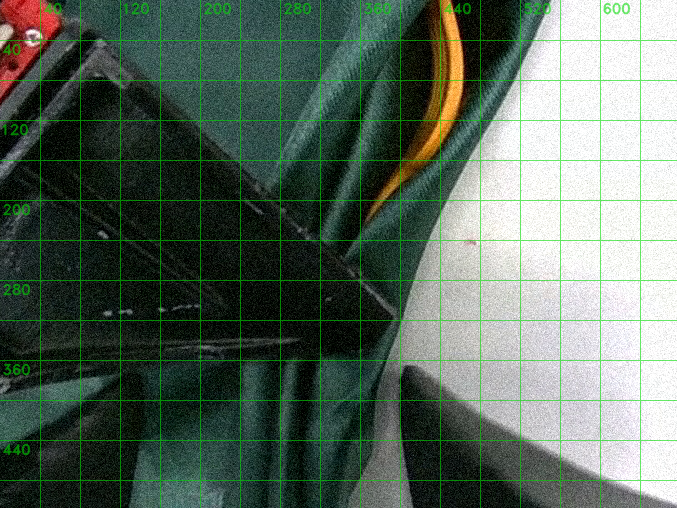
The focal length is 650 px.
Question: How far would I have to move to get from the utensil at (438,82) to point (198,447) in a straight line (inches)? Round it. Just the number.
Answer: 4

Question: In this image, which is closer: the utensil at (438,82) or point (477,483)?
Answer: point (477,483)

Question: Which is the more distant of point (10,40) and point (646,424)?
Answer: point (646,424)

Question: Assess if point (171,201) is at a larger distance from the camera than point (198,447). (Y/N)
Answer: N

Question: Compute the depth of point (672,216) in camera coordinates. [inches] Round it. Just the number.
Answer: 5

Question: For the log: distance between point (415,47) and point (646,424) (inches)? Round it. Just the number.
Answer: 4

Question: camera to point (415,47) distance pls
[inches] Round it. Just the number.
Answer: 6

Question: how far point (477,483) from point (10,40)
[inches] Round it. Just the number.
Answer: 4

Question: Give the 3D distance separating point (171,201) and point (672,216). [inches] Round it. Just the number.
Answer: 4

